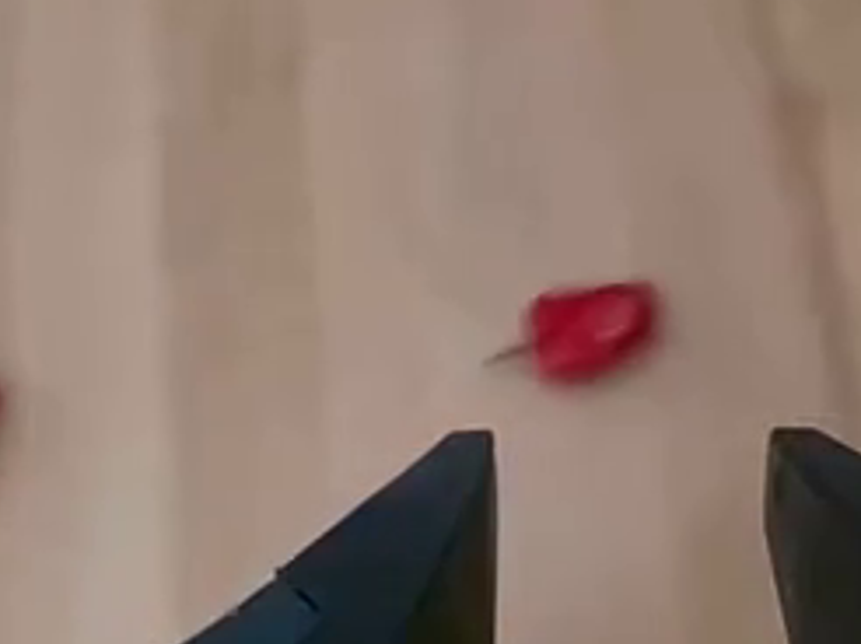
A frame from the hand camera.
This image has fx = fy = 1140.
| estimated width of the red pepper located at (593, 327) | 24 mm |
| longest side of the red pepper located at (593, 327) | 35 mm |
